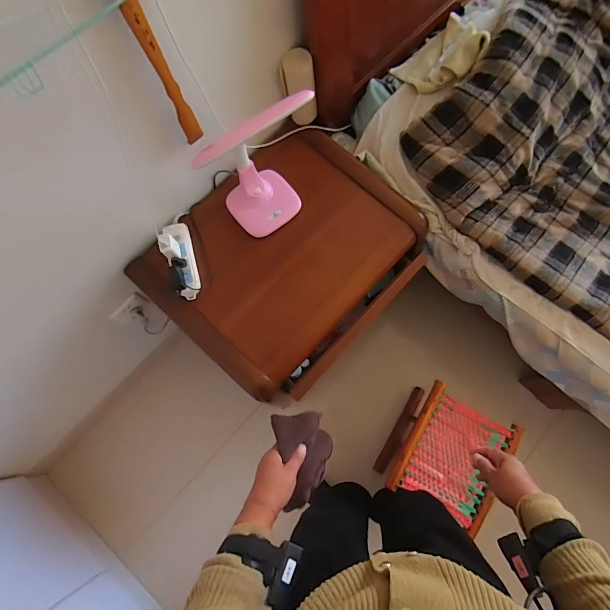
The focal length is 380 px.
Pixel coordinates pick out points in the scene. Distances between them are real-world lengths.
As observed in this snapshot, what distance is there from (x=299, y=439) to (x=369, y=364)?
99.6cm

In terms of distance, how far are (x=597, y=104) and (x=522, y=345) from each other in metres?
0.627

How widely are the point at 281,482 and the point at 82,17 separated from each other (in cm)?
63.6

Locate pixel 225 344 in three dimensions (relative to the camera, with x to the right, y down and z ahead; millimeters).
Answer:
(-174, 89, 849)

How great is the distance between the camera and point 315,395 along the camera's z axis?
147.5 centimetres

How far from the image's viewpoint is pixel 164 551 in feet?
4.159

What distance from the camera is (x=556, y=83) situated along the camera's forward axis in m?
0.848

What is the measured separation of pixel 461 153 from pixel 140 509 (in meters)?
1.430

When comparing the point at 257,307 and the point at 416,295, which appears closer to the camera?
the point at 257,307

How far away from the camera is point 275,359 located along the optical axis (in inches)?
33.04

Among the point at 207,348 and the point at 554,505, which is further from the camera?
the point at 207,348

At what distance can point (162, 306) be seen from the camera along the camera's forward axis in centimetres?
88.0

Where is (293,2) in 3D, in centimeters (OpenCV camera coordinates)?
(-2.0, -59.8, 79.6)

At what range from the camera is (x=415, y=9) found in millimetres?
934

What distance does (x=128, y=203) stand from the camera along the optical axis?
0.843 m

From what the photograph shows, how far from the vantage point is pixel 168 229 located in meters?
0.888

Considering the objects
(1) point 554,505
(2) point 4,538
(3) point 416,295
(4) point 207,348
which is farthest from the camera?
(3) point 416,295

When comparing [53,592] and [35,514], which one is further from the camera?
[35,514]

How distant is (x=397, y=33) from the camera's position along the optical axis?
94.7 cm

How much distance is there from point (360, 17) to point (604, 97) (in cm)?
65.3

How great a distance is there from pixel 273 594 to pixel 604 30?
4.814 ft

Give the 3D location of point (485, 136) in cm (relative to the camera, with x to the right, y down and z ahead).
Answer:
(40.8, -37.7, 84.8)

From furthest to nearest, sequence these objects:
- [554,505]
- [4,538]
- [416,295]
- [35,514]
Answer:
[416,295] > [35,514] > [4,538] > [554,505]
